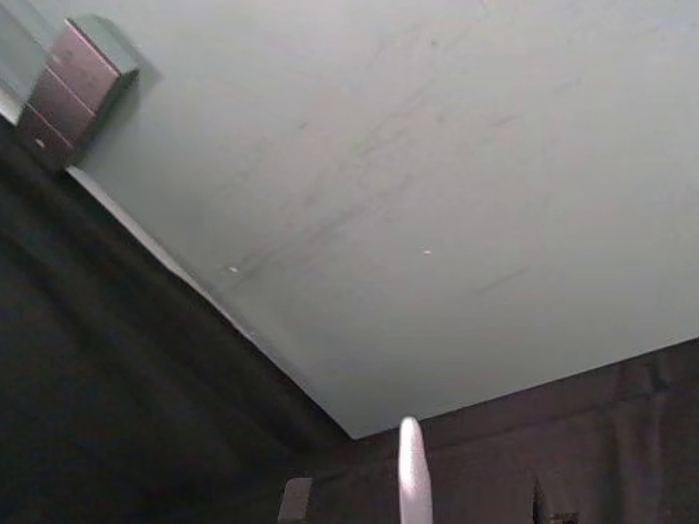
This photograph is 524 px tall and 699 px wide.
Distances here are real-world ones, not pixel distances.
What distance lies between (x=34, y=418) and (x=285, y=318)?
418 mm

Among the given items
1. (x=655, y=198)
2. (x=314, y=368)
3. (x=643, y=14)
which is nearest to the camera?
(x=643, y=14)

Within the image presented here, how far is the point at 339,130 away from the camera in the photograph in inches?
28.21

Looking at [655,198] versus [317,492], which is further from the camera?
[655,198]

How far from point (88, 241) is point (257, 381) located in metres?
0.37

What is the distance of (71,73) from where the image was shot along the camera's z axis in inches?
30.73

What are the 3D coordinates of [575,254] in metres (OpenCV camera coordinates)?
(0.288, -0.010, 0.683)

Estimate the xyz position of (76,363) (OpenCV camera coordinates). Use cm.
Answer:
(-44.3, 16.6, 91.2)

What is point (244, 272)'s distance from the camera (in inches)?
36.77

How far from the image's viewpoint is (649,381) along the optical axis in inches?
13.74

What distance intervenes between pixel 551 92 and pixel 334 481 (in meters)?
0.47

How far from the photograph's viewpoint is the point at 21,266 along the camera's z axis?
897 millimetres

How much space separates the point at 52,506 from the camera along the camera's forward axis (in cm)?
86.2

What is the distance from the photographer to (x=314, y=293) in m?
0.90

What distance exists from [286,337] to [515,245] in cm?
46.0

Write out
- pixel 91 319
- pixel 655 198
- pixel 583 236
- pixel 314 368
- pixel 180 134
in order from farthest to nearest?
pixel 314 368 → pixel 91 319 → pixel 180 134 → pixel 583 236 → pixel 655 198

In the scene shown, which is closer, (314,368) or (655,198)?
(655,198)

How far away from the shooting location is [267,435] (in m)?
1.02

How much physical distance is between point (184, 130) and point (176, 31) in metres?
0.14

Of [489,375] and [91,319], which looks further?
[91,319]

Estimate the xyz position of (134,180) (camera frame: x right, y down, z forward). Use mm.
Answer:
(-342, -129, 909)

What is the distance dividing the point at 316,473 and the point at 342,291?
0.36 meters

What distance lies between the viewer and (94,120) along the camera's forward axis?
2.715 feet
